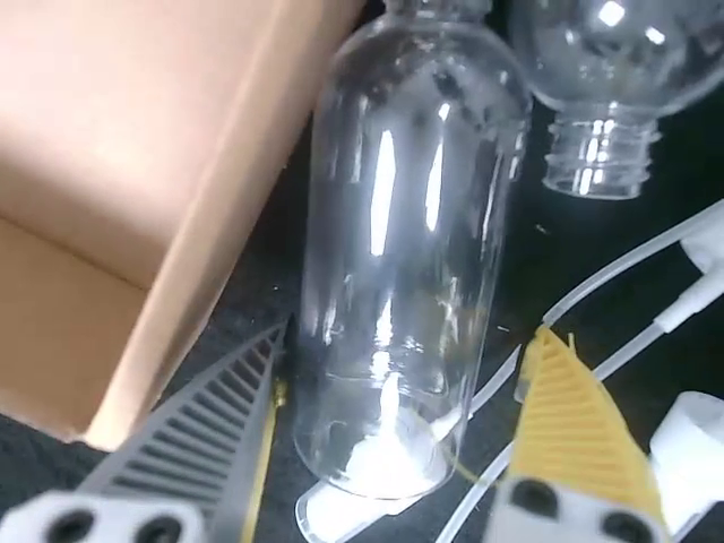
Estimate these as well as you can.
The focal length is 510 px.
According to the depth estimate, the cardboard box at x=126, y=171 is 13.8 centimetres from the camera.
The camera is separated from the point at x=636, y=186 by 10.1 centimetres.
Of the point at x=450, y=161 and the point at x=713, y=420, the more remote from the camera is the point at x=713, y=420.
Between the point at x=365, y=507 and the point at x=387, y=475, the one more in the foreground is the point at x=387, y=475.
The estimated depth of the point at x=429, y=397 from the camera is 10.5 centimetres.
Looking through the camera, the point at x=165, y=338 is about 9.0 centimetres away.
